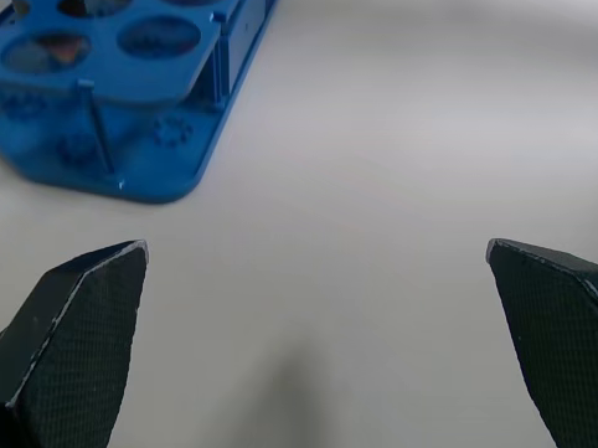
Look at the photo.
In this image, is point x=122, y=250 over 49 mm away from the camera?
Yes.
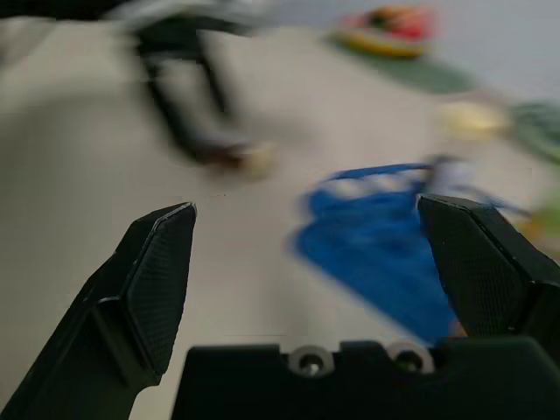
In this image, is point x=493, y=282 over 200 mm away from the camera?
No.
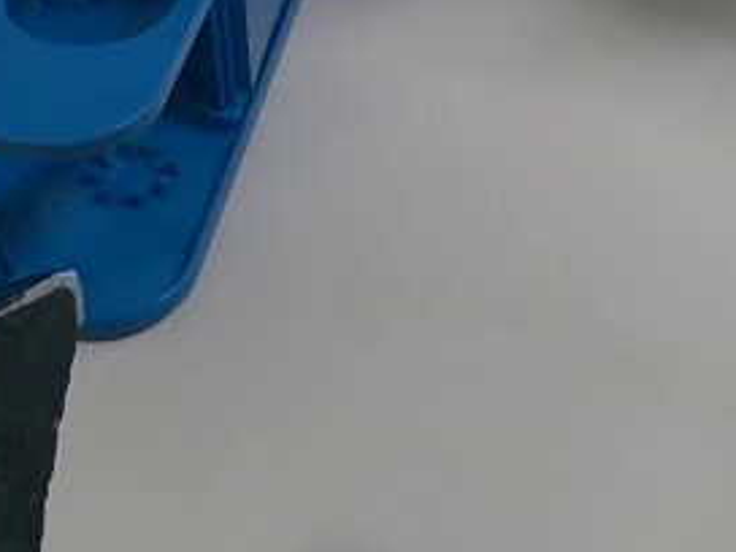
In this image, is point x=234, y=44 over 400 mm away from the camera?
No.
